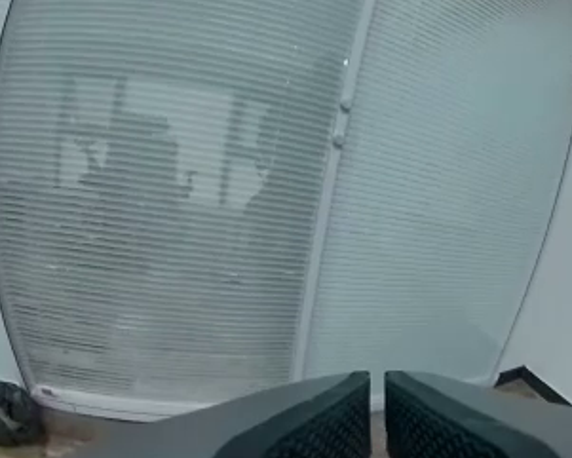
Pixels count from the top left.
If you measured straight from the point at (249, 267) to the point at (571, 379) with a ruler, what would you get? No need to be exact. 171 centimeters
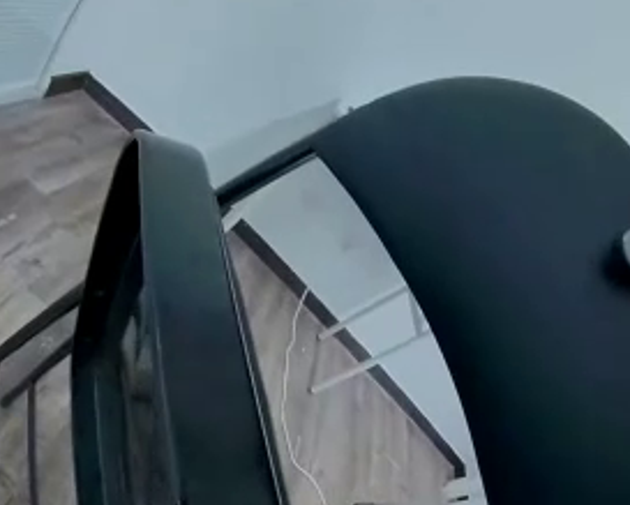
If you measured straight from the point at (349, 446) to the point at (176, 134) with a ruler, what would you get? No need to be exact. 160 centimeters
